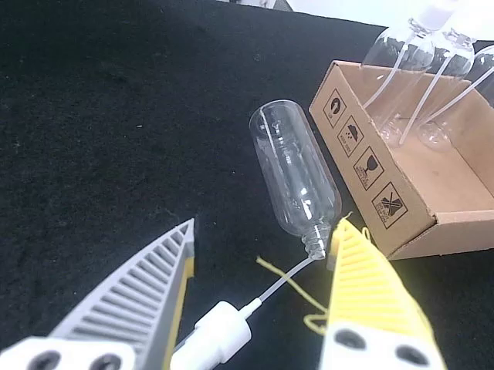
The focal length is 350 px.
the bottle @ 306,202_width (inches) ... 1.6
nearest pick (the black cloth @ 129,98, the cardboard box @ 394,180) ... cardboard box
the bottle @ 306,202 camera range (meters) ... 0.212
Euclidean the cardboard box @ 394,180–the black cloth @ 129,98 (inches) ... 7.6
